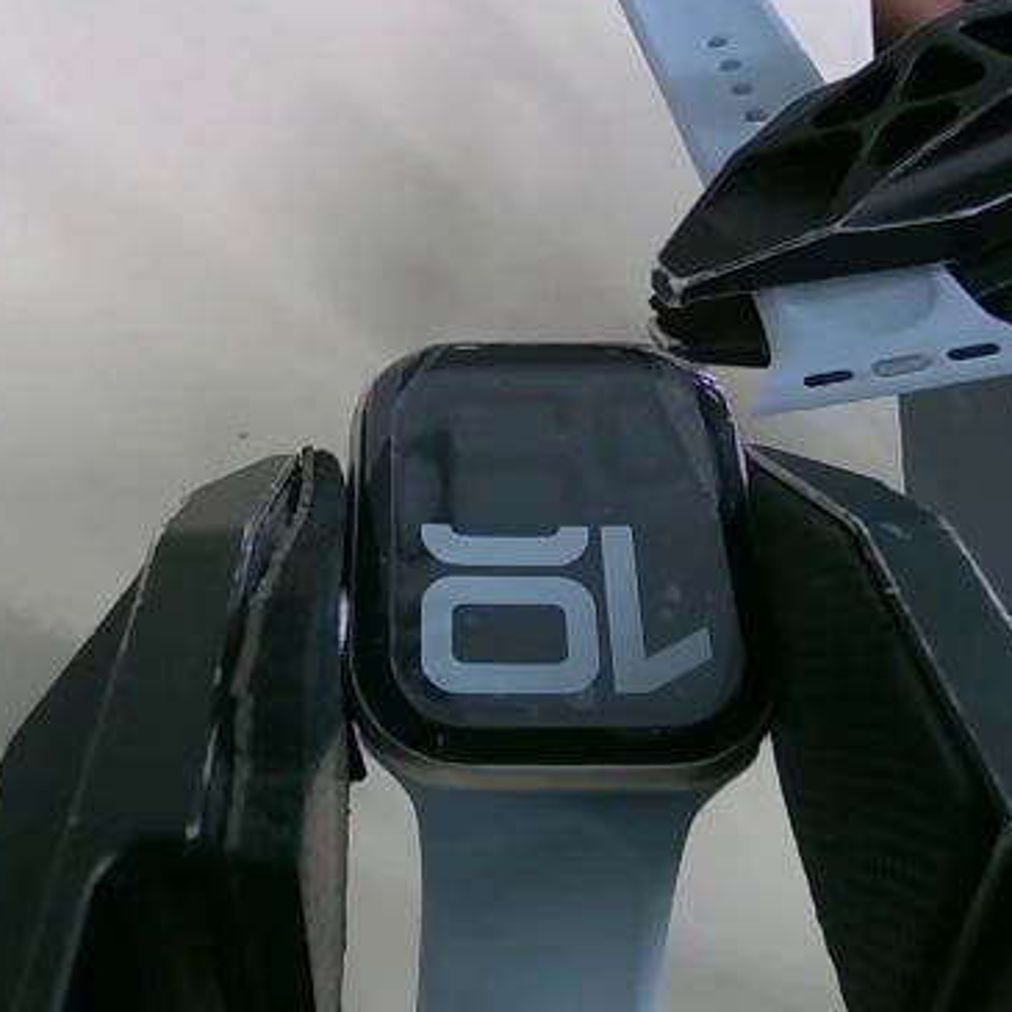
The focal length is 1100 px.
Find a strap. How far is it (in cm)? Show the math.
Pixel: (550, 885)
Opposite edges: (422, 930), (663, 940)
Apparent size = sqrt((663 - 422)^2 + (940 - 930)^2) = 241 px
Physical size ≈ 2.0 cm
Depth = focal length * physical size / apparent size = 1100 * 2.0 / 241 = 9.1 cm
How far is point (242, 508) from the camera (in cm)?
8.4
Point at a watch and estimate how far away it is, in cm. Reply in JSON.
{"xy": [555, 650], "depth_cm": 8.3}
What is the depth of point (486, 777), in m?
0.08
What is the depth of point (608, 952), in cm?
8.8
